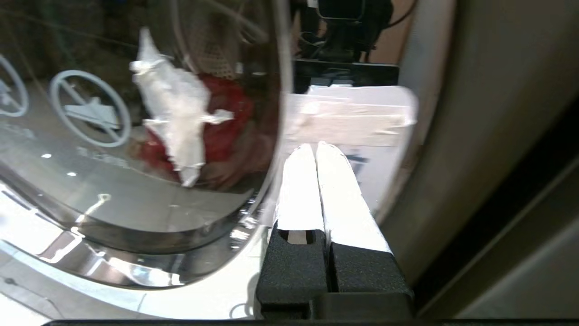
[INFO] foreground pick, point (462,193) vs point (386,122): Point (386,122)
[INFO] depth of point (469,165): 14.2 cm
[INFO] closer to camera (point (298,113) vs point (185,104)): Point (298,113)
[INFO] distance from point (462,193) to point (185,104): 15.9 cm
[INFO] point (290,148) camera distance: 14.0 cm
